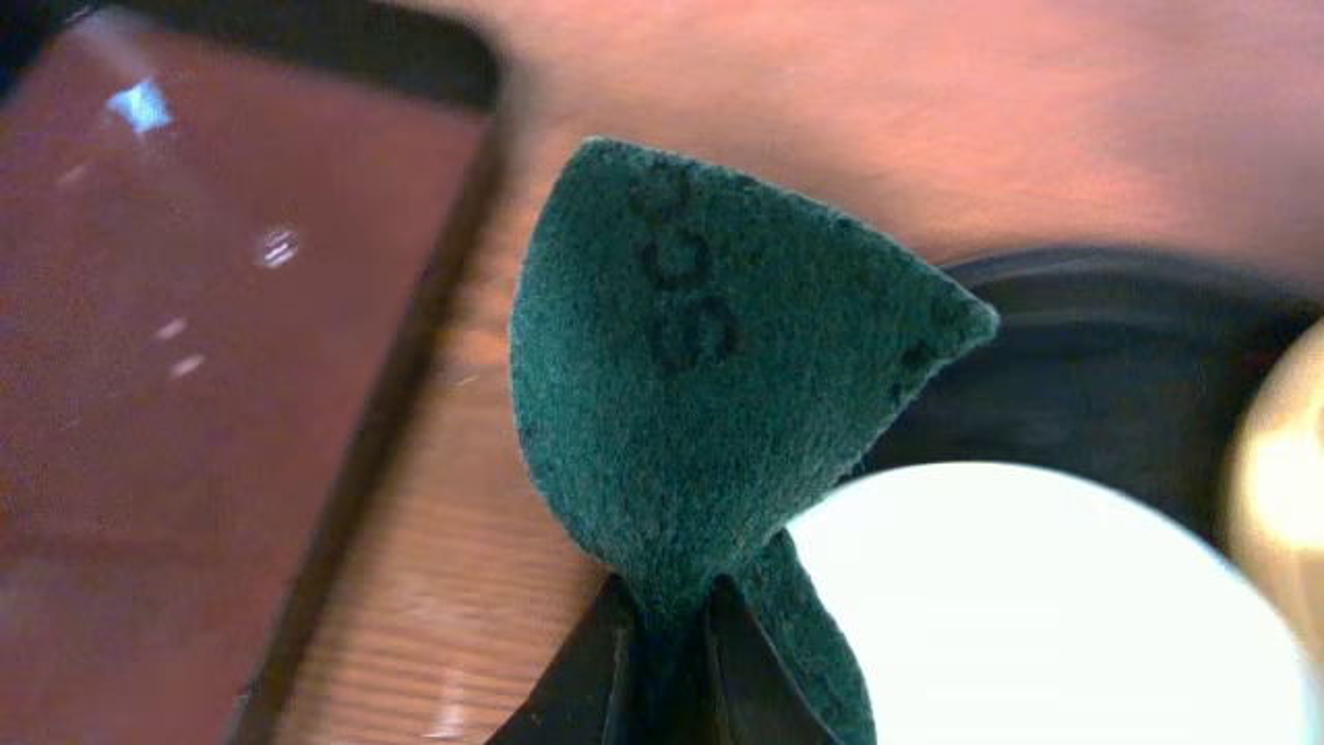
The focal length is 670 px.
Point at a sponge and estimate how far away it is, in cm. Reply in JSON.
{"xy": [733, 328], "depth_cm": 8.7}
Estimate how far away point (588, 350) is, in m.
0.090
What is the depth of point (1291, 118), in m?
0.270
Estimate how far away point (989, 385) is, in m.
0.218
